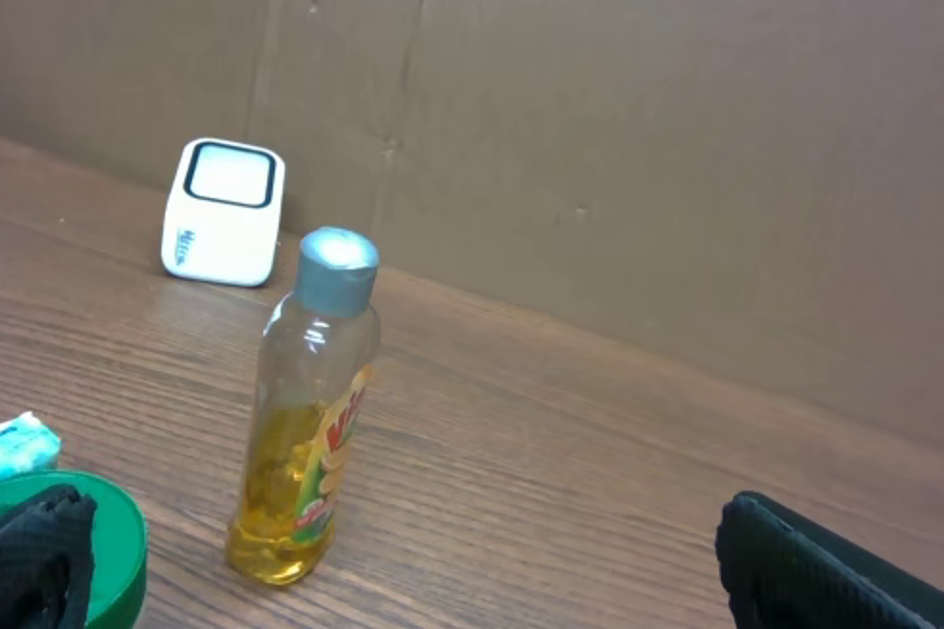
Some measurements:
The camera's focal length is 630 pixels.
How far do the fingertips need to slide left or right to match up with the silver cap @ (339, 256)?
3.2 centimeters to the left
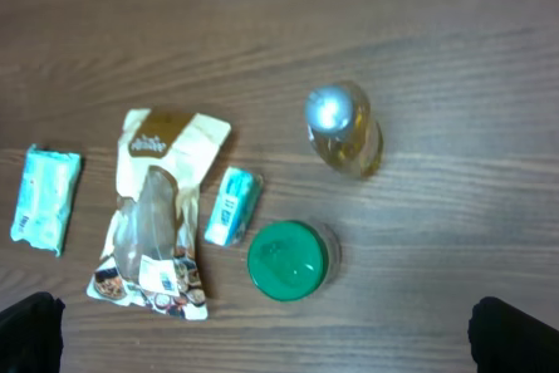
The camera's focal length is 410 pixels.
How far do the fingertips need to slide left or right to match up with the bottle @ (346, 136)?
4.5 centimeters to the right
